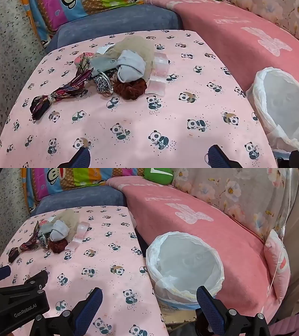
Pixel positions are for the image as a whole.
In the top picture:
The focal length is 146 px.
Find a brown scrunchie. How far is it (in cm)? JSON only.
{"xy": [132, 89], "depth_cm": 29.5}
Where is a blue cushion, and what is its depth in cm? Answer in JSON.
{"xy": [119, 22], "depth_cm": 67.8}
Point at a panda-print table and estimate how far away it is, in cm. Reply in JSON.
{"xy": [147, 130], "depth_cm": 25.5}
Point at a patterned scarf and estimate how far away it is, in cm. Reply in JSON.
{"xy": [62, 95], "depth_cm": 29.5}
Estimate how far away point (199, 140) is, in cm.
23.5
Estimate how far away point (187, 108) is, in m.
0.28
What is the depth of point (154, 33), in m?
0.51
